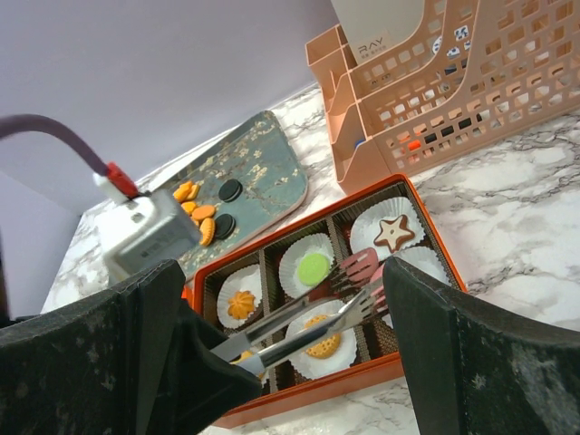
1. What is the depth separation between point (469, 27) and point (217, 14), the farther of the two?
Around 215mm deeper.
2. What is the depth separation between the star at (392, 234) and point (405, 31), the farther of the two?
Around 92mm deeper.
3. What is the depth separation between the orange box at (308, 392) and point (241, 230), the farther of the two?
Around 242mm deeper.
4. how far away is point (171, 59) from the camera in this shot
691mm, roughly.
